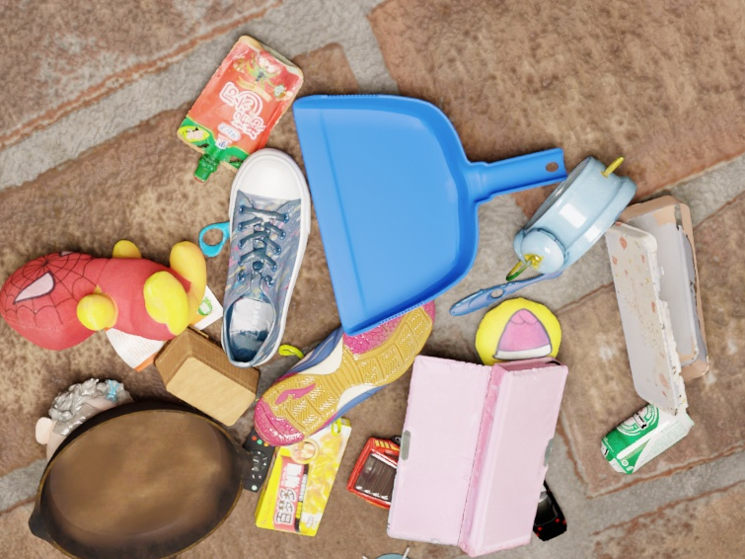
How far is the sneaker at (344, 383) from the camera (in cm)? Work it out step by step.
Edge pixels: (254, 428), (434, 309)
Real size across the view ≈ 23.7 cm
Apparent size = √((434 - 254)² + (428 - 309)²) = 216 px
Focal length ≈ 910 px
Distance = focal length × real size / apparent size = 910 × 23.7 / 216 = 99.8 cm
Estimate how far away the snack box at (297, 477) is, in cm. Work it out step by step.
Edge pixels: (340, 418), (300, 535)
Real size across the view ≈ 14.6 cm
Apparent size = √((340 - 300)² + (535 - 418)²) = 124 px
Distance = focal length × real size / apparent size = 910 × 14.6 / 124 = 107.1 cm
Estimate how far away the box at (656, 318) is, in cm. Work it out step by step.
Edge pixels: (641, 202), (680, 412)
Real size across the view ≈ 22.7 cm
Apparent size = √((680 - 641)² + (412 - 202)²) = 214 px
Distance = focal length × real size / apparent size = 910 × 22.7 / 214 = 96.5 cm
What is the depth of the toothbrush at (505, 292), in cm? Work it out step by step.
Edge pixels: (451, 314), (560, 271)
Real size across the view ≈ 13.0 cm
Apparent size = √((560 - 451)² + (314 - 271)²) = 117 px
Distance = focal length × real size / apparent size = 910 × 13.0 / 117 = 101.1 cm
